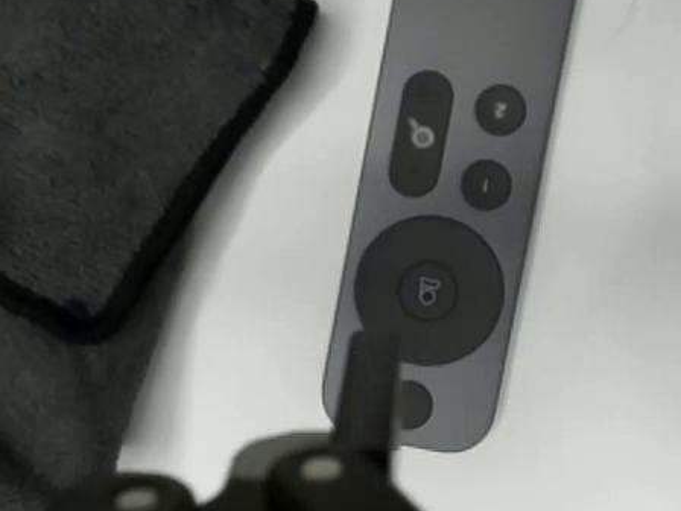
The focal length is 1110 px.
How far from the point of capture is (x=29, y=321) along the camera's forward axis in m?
0.264

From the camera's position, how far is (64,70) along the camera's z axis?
0.842ft

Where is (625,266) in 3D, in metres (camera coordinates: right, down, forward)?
(0.076, 0.003, 0.293)

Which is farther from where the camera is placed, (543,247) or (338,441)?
(543,247)

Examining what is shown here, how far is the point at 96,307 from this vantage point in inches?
10.59

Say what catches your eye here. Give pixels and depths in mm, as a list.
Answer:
- slim dark-grey oblong remote control (455,166): 293 mm

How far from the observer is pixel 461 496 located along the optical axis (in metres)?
0.302

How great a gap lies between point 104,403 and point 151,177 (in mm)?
56

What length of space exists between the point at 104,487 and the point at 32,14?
0.163 metres

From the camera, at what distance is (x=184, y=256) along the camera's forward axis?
0.954 feet

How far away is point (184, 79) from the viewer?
0.858ft

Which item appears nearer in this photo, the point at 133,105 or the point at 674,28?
the point at 133,105

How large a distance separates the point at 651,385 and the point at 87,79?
16.4cm

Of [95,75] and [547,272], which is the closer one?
[95,75]

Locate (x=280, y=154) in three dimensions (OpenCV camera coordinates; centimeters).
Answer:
(-1.6, -2.7, 29.8)

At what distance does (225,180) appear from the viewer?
11.78 inches

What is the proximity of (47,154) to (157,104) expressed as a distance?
0.028m

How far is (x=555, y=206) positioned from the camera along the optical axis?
29.4 centimetres
